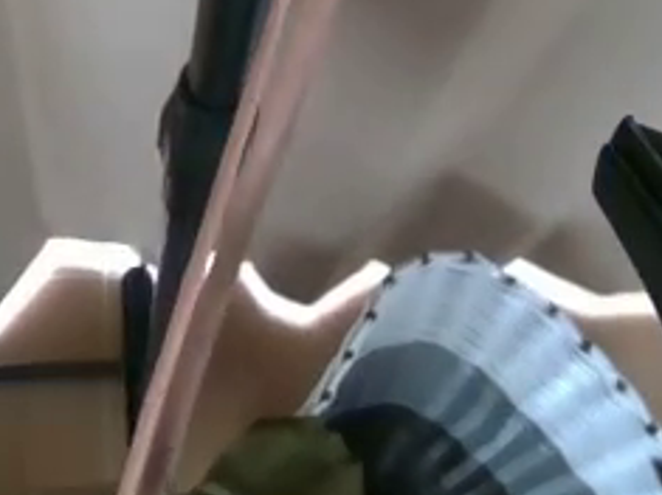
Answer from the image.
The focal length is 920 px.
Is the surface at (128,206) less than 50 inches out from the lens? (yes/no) yes
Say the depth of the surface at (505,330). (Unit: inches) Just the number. 27.7
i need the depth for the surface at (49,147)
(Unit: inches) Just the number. 28.5
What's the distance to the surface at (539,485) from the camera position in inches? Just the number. 30.9
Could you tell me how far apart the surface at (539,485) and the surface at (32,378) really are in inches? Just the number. 19.9
